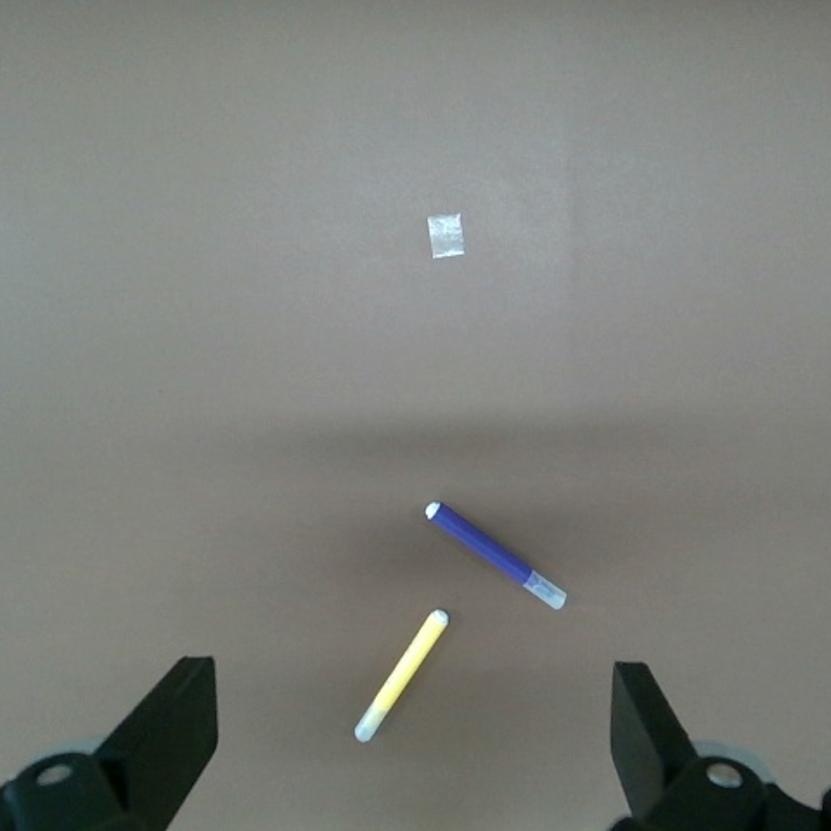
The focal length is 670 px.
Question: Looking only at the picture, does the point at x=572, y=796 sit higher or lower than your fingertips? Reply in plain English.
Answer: The point at x=572, y=796 is lower in the picture.

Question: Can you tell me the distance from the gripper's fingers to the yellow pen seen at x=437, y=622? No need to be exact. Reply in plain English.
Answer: About 0.39 m straight-line.

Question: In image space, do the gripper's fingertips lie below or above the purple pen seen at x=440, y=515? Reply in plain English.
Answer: The gripper's fingertips appear below the purple pen seen at x=440, y=515 in the camera image.

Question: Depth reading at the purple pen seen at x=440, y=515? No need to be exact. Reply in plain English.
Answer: I'd say 0.53 m.

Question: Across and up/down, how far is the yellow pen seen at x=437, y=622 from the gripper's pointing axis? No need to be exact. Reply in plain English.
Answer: The gripper should go 0.01 m left and 0.13 m down.

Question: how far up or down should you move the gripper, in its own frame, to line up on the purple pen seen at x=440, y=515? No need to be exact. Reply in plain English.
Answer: Go 0.04 m down.

